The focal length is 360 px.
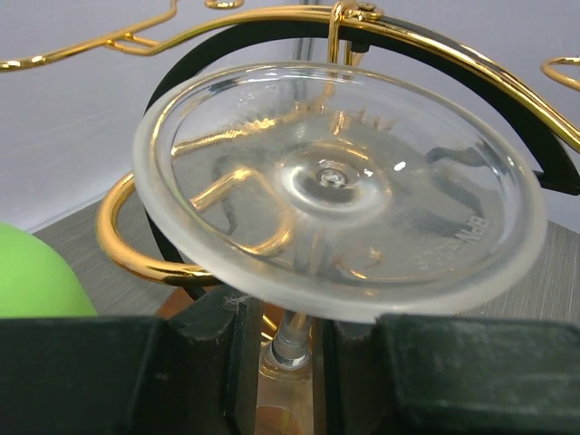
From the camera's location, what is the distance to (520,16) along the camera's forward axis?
0.505m

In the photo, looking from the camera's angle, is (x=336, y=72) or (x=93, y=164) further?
(x=93, y=164)

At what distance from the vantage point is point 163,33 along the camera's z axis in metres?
0.457

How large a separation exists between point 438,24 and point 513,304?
444 millimetres

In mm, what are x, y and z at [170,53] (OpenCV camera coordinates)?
(-162, -224, 479)

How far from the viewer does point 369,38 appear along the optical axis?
0.457 ft

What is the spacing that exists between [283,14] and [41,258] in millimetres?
165

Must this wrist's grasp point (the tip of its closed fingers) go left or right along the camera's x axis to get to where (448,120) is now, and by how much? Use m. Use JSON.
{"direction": "right", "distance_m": 0.045}

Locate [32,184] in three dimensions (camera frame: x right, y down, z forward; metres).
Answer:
(-0.299, -0.040, 0.406)

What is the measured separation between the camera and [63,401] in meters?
0.033

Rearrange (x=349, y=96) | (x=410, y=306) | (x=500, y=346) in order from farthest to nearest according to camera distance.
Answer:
(x=349, y=96), (x=410, y=306), (x=500, y=346)

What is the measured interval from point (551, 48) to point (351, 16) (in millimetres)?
531

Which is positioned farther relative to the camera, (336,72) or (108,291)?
(108,291)

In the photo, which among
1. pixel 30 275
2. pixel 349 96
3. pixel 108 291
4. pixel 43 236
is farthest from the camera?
pixel 43 236

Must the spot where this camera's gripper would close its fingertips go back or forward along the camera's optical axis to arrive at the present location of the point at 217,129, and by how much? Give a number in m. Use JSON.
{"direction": "back", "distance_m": 0.063}

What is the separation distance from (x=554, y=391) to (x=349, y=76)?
0.313 feet

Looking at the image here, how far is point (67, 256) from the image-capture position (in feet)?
1.266

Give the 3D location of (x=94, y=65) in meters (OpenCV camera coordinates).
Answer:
(-0.225, -0.176, 0.404)

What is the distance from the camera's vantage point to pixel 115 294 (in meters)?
0.359

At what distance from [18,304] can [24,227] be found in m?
0.314

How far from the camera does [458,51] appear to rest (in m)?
0.131

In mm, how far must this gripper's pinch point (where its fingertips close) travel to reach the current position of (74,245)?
347

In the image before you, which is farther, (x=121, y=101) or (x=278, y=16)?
(x=121, y=101)

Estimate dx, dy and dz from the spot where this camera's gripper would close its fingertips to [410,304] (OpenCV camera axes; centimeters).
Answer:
(2.1, -0.3, -9.3)

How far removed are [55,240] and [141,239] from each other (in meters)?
0.093

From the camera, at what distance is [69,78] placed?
15.24 inches

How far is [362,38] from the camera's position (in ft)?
0.460
